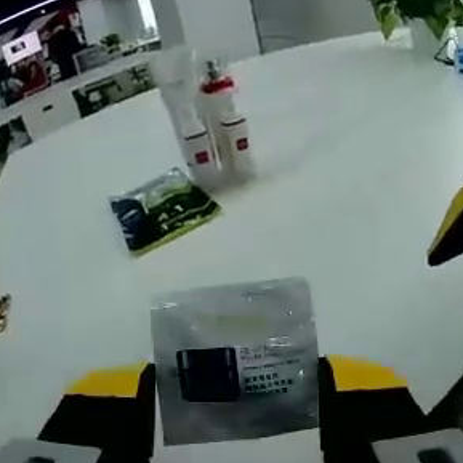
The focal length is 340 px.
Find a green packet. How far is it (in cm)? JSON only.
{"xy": [167, 207], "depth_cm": 41.5}
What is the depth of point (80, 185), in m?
0.543
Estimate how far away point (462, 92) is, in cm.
57.3
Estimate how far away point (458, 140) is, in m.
0.409
